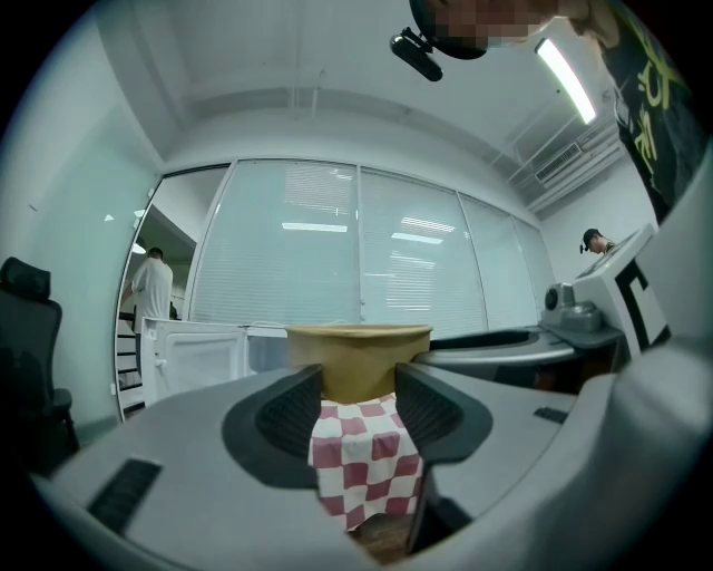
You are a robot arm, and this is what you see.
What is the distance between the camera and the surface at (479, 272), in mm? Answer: 1281
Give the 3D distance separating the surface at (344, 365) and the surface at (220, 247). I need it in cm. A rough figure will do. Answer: 122
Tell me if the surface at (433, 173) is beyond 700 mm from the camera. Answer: Yes
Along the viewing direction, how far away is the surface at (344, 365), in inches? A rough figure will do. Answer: 4
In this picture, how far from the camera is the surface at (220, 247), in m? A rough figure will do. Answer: 0.89
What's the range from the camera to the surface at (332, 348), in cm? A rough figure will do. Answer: 11
